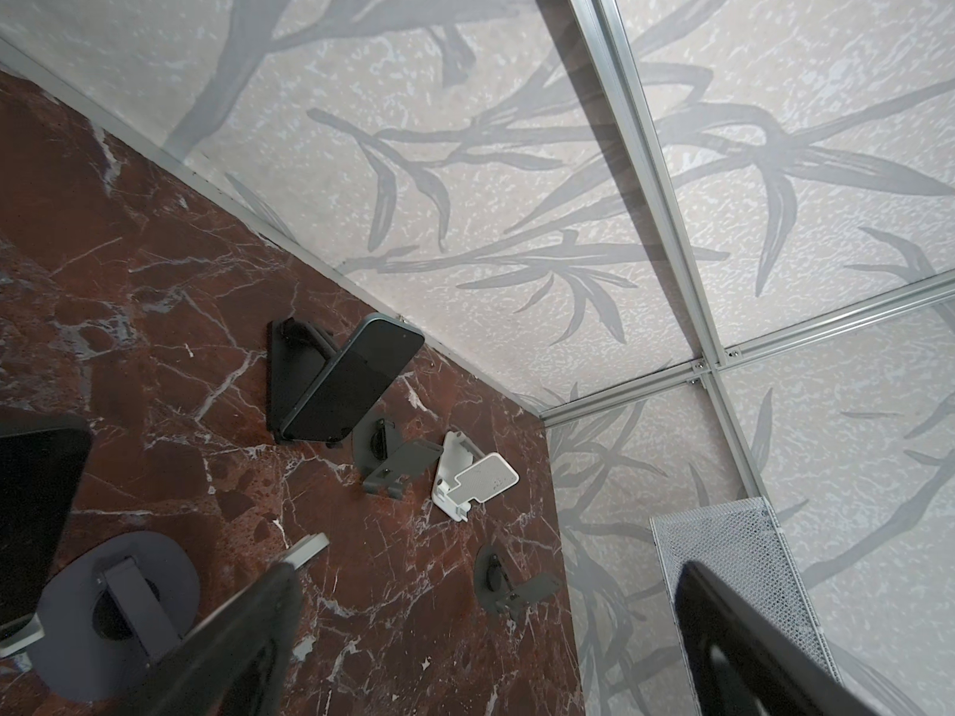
Prompt: In this wrist camera shot, should the phone at (361, 371) be moved to the right or to the left to line up with the gripper?
Response: Right.

Prompt: Horizontally speaking, would a leftward step take the gripper toward the white stand at (473, 475)? Answer yes or no.
Response: Yes.

Prompt: Is the phone at (361, 371) at a larger or smaller distance from the camera than the white stand at (473, 475)? Say farther or closer.
Response: Closer.

